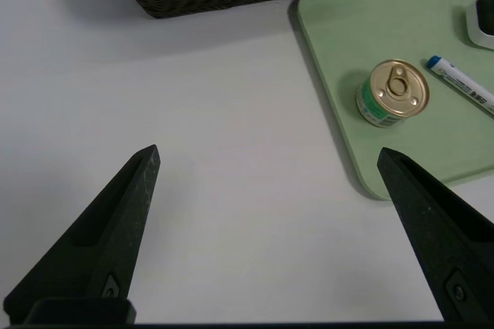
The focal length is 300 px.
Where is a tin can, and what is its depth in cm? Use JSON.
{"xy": [394, 92], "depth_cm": 30.0}
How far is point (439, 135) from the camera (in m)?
0.331
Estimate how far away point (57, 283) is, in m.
0.064
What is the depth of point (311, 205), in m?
0.296
